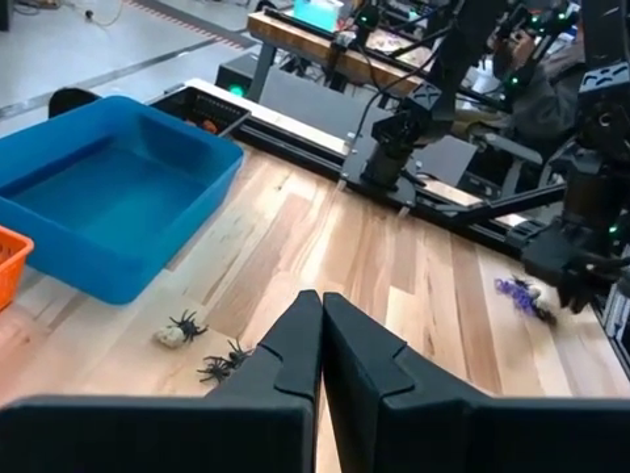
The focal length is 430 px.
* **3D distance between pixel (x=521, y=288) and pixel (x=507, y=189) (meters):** 1.44
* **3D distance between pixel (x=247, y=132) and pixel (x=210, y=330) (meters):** 0.40
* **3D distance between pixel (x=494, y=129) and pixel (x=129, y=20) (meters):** 3.48
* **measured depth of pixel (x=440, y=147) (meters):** 1.63
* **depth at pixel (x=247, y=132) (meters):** 0.68
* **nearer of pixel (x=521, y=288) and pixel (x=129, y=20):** pixel (x=521, y=288)
